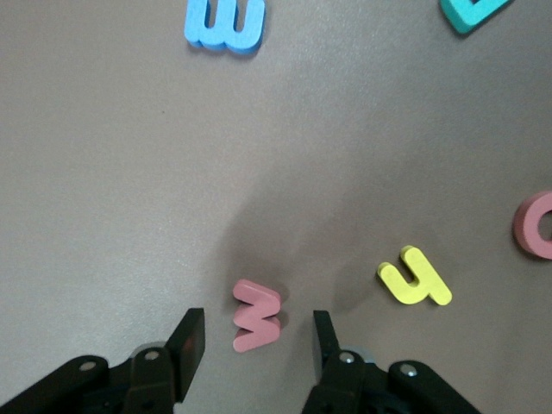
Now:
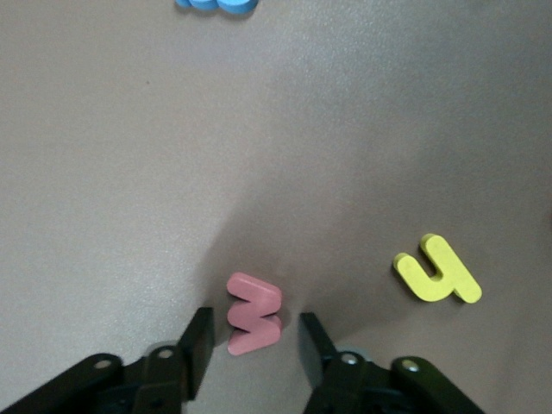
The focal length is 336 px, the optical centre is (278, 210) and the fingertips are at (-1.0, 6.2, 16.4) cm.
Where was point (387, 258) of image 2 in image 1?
[372, 266]
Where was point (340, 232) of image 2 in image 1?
[331, 244]
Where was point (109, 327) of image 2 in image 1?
[112, 327]
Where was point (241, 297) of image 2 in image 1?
[246, 301]
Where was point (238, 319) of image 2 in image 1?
[242, 320]
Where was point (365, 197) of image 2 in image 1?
[353, 213]
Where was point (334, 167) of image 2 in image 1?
[326, 188]
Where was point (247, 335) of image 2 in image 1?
[251, 334]
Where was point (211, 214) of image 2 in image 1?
[219, 228]
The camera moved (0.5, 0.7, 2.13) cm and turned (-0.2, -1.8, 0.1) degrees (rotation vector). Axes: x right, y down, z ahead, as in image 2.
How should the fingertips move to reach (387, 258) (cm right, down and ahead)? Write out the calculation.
Same point in image 1: (372, 266)
Lens distortion: small
Corrected for the turn = (372, 266) rotated by (0.2, 1.8, -0.1) degrees = (384, 265)
Disparity in y = 265 - 258 = 7 px, too small to triangulate
Depth ~ 14.7 cm
Right of the camera = (x - centre x) * depth / focal length = (387 - 278) * 14.7 / 336 = 4.8 cm
Down from the camera = (y - centre y) * depth / focal length = (258 - 210) * 14.7 / 336 = 2.1 cm
From the fingertips = (right, down, depth) - fingertips = (4.8, 2.1, 14.7) - (-1.0, 6.2, 16.4) = (5.8, -4.1, -1.7) cm
Between the fingers? no
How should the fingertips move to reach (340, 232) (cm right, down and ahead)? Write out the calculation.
Same point in image 1: (331, 244)
Lens distortion: small
Corrected for the turn = (331, 244) rotated by (0.2, 1.8, -0.1) degrees = (342, 243)
Disparity in y = 243 - 232 = 11 px
Pixels from centre = 243 - 210 = 33 px
Depth = (focal length * move down - pixels from centre * move ahead) / disparity = (336 * 0.7 - 33 * 2.13) / 11 = (235.2 - 70.29) / 11 = 164.91 / 11 = 15.0 cm
Right of the camera = (x - centre x) * depth / focal length = (340 - 278) * 15.0 / 336 = 2.8 cm
Down from the camera = (y - centre y) * depth / focal length = (232 - 210) * 15.0 / 336 = 1.0 cm
From the fingertips = (right, down, depth) - fingertips = (2.8, 1.0, 15.0) - (-1.0, 6.2, 16.4) = (3.8, -5.2, -1.4) cm
Between the fingers? no
